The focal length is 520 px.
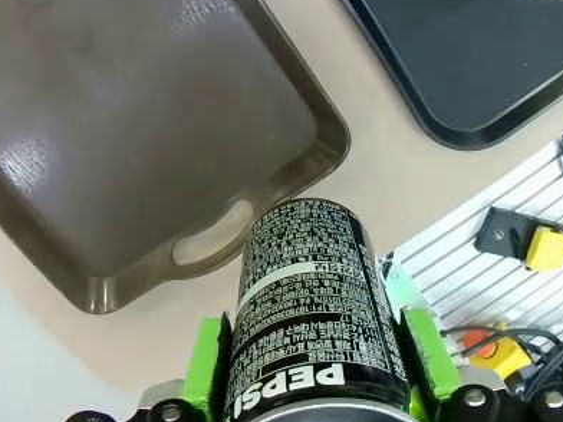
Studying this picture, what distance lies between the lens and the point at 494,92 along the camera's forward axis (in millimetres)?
408

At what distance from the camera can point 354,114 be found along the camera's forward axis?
41.0 centimetres

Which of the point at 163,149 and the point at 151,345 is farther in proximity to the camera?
the point at 151,345

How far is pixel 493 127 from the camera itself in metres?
0.419

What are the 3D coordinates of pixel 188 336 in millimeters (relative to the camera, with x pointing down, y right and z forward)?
(124, -93, 500)

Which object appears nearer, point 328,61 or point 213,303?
point 328,61

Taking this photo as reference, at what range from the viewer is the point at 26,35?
355 mm

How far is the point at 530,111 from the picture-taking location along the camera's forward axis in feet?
1.348

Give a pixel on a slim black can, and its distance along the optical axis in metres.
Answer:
[316,332], 0.114 metres

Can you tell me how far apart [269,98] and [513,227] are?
16.11 inches

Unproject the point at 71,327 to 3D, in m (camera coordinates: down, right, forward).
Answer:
(0.117, -0.212, 0.485)

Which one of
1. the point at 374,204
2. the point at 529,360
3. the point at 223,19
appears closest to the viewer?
the point at 223,19

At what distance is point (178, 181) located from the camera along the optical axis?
16.63 inches

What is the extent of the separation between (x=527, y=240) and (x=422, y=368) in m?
0.605

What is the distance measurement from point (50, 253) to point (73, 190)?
65 mm

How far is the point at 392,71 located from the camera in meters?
0.384

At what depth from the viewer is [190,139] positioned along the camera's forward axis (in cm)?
40.7

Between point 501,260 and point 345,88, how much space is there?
0.404 metres
